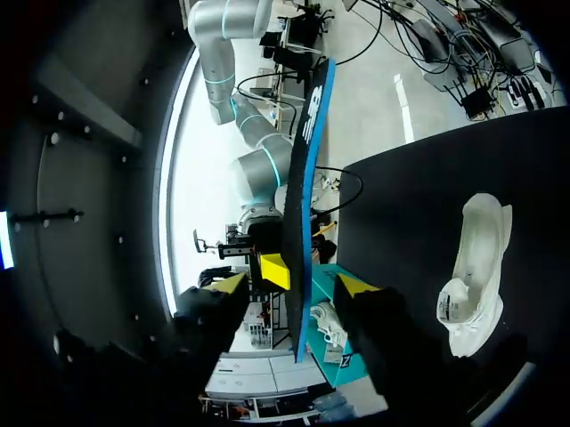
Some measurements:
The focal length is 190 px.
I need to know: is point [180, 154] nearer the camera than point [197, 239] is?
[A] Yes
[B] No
B
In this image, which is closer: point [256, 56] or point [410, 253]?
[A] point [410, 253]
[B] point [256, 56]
A
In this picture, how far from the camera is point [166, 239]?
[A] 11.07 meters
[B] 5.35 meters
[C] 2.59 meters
C
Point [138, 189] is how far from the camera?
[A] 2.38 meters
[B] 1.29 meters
A
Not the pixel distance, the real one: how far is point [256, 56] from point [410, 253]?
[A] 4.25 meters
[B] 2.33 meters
A
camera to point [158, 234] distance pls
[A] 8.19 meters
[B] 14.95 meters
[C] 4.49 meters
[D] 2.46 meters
D
